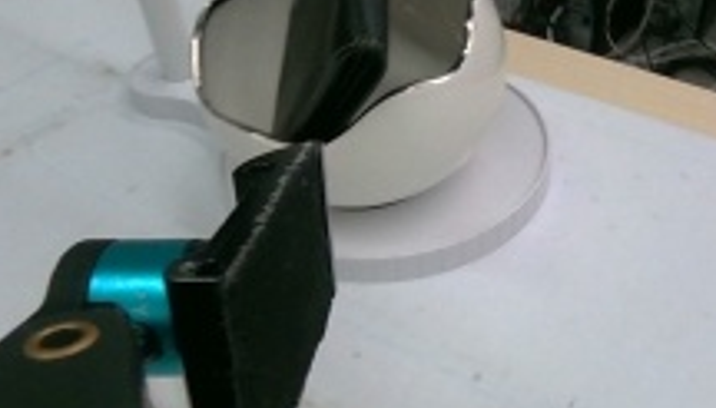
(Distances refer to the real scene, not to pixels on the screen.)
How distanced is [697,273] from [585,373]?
0.08 metres

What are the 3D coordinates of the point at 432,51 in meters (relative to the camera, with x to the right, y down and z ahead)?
(0.033, -0.065, 0.309)

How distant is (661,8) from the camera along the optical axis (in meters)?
1.61

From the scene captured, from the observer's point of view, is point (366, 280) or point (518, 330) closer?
point (518, 330)

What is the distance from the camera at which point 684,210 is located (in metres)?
0.33

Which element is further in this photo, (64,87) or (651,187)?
(64,87)

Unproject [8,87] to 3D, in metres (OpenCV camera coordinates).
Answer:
(-0.207, -0.069, 0.478)

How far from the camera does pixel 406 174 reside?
0.982 ft

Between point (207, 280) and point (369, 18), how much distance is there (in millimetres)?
176

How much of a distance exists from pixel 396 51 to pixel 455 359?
133mm

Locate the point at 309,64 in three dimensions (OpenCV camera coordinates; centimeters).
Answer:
(-1.6, -5.1, 27.3)

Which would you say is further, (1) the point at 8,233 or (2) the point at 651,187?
(1) the point at 8,233

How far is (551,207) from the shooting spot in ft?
1.13

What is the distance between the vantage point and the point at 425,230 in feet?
1.05

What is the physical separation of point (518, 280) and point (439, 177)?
57mm

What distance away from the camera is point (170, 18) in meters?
0.42

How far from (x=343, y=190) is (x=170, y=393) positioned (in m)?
0.10

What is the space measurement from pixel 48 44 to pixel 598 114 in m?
0.36

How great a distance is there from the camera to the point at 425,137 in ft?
0.94

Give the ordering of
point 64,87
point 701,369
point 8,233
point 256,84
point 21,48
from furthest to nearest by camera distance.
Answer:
1. point 21,48
2. point 64,87
3. point 8,233
4. point 256,84
5. point 701,369

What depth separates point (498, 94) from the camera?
0.31 metres

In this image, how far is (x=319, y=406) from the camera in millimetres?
275

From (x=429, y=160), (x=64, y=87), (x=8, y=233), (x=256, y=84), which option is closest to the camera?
(x=429, y=160)
